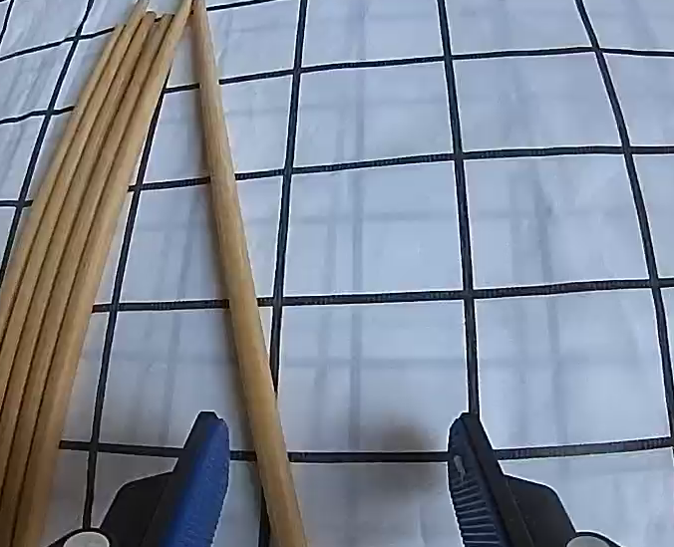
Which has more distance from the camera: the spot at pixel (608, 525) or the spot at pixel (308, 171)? the spot at pixel (308, 171)
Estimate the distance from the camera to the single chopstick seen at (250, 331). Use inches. around 5.8 in
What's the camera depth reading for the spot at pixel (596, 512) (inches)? around 4.6 in
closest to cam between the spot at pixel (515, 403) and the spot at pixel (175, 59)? the spot at pixel (515, 403)
